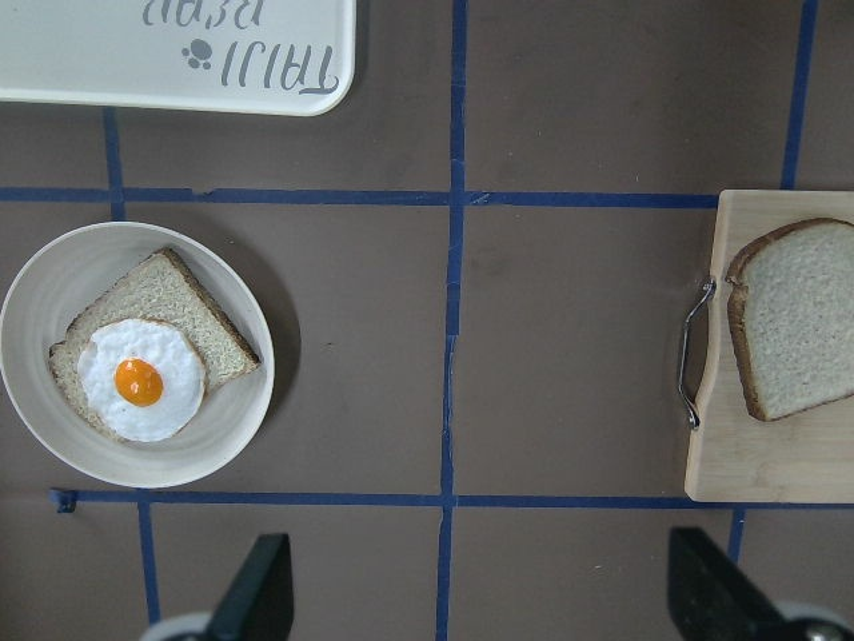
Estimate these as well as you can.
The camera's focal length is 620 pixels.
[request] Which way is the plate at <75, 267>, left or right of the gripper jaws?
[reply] left
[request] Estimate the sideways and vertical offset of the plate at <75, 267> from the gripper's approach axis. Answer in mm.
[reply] 267 millimeters to the left and 64 millimeters up
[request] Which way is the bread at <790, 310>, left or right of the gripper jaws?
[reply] right
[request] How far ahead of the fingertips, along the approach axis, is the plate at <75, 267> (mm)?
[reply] 291 millimeters
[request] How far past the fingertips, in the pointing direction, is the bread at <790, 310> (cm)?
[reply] 28.3 centimeters
